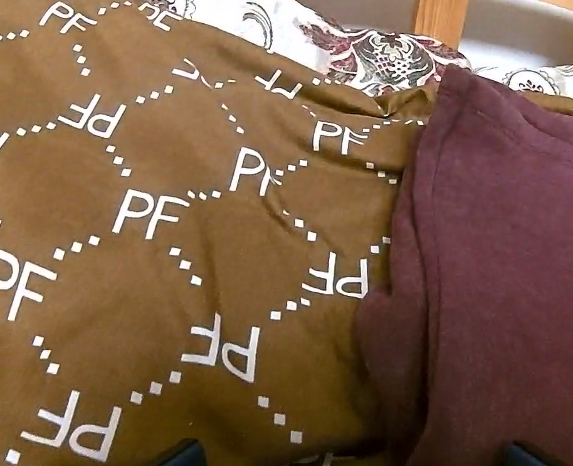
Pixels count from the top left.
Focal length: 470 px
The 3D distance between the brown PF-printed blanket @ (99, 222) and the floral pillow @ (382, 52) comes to 0.277 m.
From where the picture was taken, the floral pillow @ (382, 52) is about 0.373 m away.
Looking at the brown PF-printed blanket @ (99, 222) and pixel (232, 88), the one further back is pixel (232, 88).
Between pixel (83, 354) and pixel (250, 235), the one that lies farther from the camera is pixel (250, 235).
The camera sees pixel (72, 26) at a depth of 0.248 m.
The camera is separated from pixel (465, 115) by 0.232 m.
